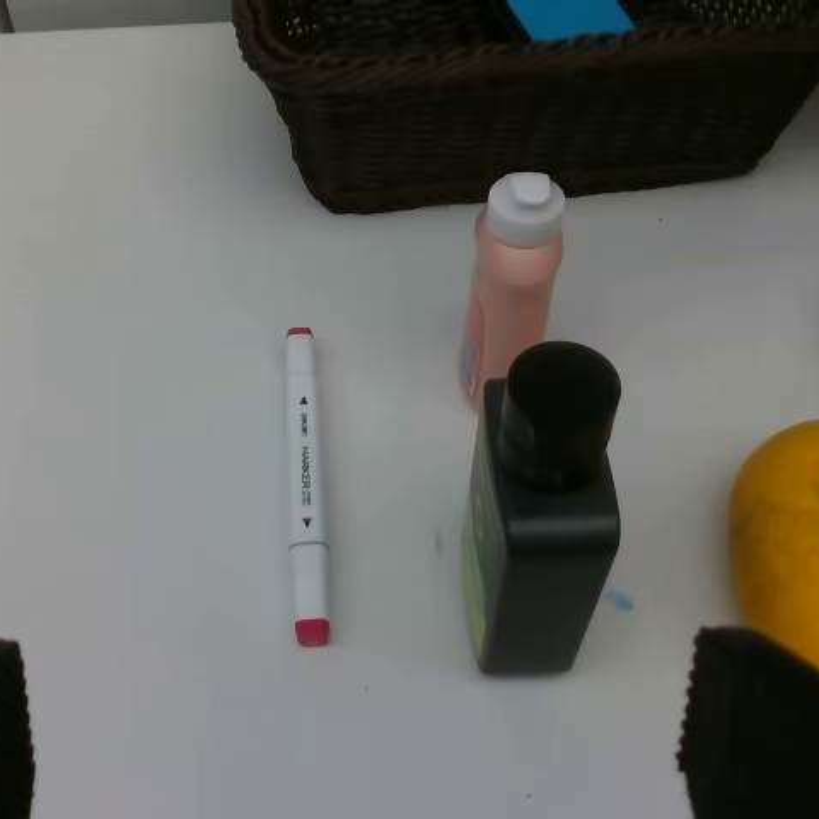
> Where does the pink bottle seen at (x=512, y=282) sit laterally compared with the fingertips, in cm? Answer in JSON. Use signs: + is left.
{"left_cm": -6.8}
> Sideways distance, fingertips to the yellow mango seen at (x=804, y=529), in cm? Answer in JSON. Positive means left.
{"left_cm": -16.1}
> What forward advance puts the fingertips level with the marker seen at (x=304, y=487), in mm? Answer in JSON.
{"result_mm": 269}
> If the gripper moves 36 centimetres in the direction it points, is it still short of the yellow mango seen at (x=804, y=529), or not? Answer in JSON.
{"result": false}
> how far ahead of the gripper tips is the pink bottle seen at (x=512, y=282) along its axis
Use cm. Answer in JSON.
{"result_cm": 27.4}
